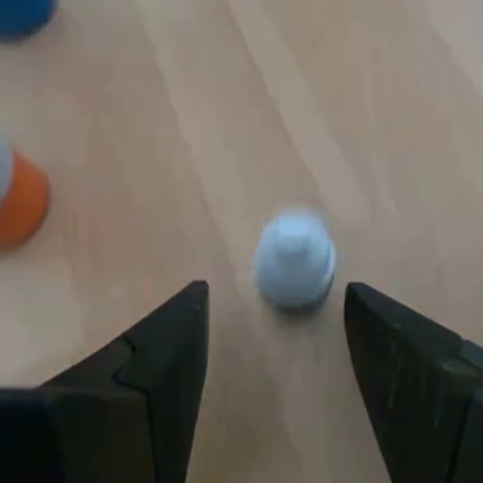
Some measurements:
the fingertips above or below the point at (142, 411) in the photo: above
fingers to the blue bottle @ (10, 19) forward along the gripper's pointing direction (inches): 3.6
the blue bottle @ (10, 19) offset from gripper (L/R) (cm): left: 9.9
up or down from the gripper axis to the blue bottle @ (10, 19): up
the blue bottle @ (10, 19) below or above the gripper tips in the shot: above
